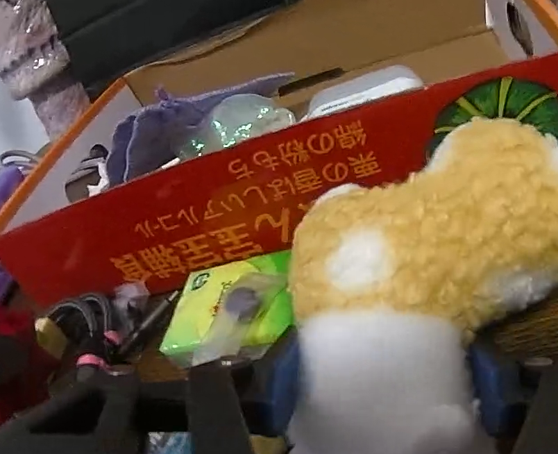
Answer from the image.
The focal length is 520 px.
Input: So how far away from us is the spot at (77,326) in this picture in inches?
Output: Maybe 10.2 inches.
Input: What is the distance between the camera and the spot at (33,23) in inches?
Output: 21.1 inches, roughly.
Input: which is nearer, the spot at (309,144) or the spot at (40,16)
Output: The nearer one is the spot at (309,144).
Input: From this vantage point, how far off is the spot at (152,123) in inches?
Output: About 11.0 inches from the camera.
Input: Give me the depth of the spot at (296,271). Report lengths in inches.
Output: Its depth is about 5.5 inches.
